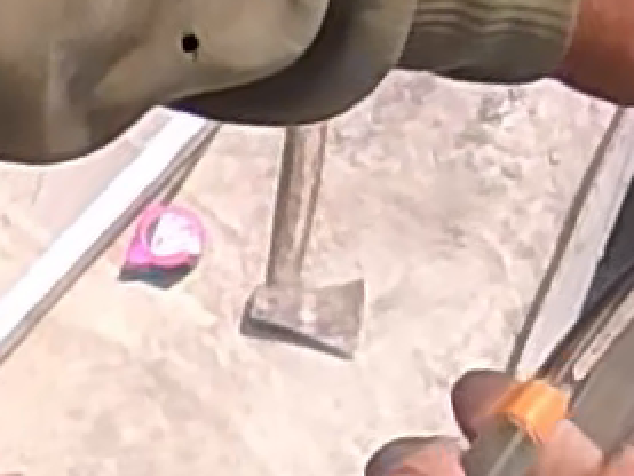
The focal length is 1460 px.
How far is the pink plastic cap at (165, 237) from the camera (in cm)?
141.0
